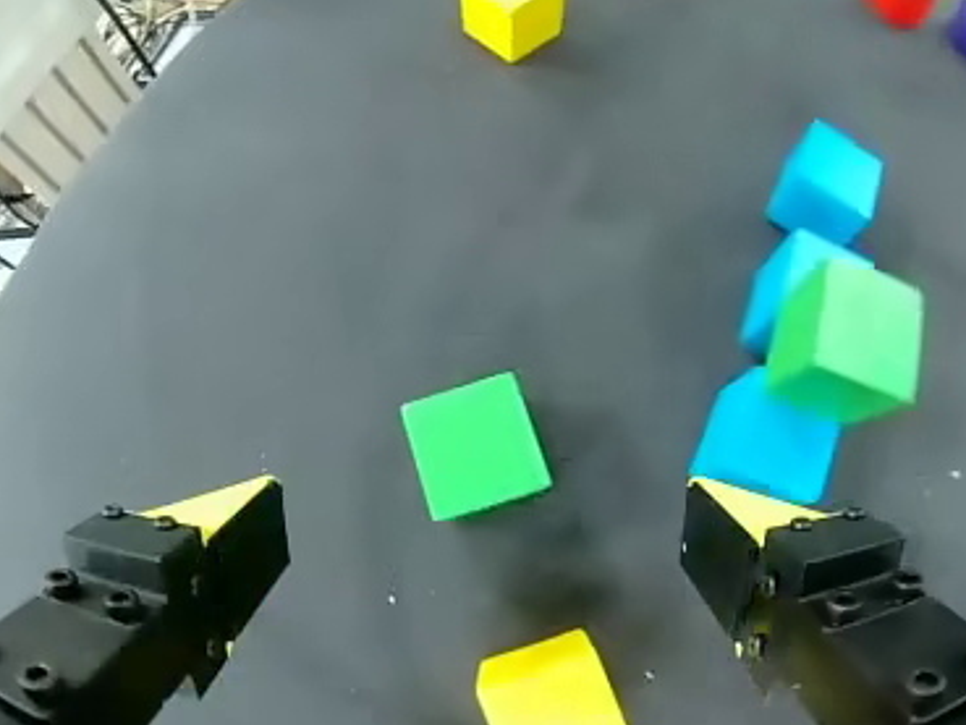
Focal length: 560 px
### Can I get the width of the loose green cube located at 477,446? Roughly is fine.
About 3cm.

